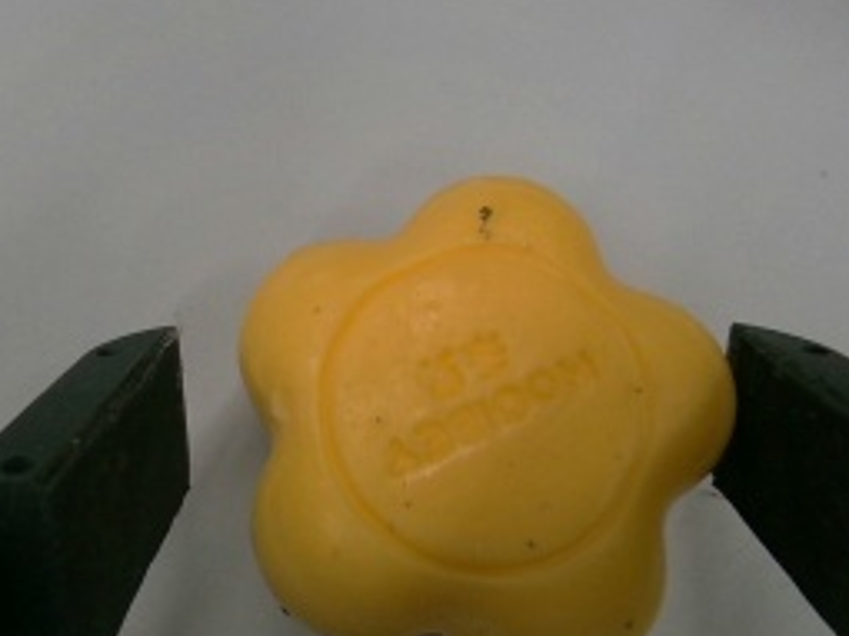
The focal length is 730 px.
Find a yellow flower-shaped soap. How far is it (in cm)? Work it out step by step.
Pixel: (484, 427)
Opposite edges: (245, 374), (712, 466)
Size in the image = sqrt((712 - 245)**2 + (466 - 374)**2) = 476 px
True size ~ 6.0 cm
Distance from the camera = focal length * true size / size in the image = 730 * 6.0 / 476 = 9.2 cm
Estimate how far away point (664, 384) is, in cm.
8.7
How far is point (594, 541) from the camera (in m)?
0.08
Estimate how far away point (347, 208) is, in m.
0.13
